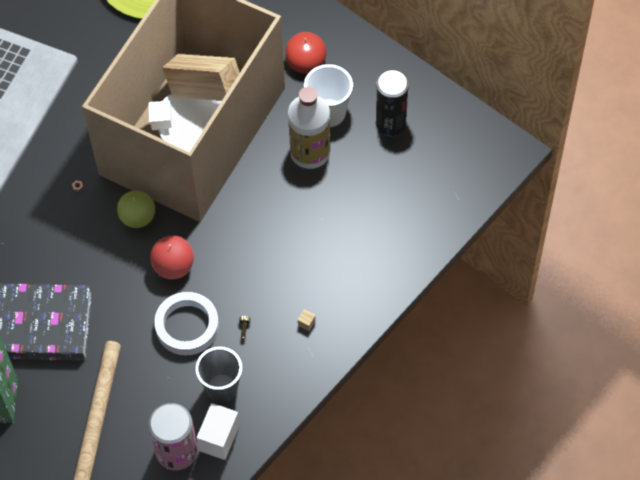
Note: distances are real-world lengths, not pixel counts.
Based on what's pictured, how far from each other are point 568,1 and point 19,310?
3.308ft

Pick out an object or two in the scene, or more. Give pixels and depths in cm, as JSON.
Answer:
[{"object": "cup", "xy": [332, 89], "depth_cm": 311.9}, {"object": "block", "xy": [200, 76], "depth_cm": 303.5}]

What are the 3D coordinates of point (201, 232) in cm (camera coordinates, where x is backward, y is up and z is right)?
(-302.7, 1.3, -19.9)

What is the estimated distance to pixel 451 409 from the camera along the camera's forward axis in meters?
3.52

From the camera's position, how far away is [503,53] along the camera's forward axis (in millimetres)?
2974

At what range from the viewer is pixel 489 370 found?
3.56 metres

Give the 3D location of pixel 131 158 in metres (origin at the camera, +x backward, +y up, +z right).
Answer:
(-2.960, 0.134, -0.310)

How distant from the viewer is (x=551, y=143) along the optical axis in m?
3.08

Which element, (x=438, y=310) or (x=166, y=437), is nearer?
(x=166, y=437)

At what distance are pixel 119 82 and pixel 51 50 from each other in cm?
26.9

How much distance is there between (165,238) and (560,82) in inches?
27.23

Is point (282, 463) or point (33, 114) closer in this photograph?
point (33, 114)

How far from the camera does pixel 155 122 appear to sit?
10.044ft

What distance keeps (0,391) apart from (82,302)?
24.0 cm

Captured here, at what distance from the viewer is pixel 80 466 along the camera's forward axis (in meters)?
2.81

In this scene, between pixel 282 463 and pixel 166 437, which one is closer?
pixel 166 437

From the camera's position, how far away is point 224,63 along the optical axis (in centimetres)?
302.3

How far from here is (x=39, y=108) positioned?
3.13 meters
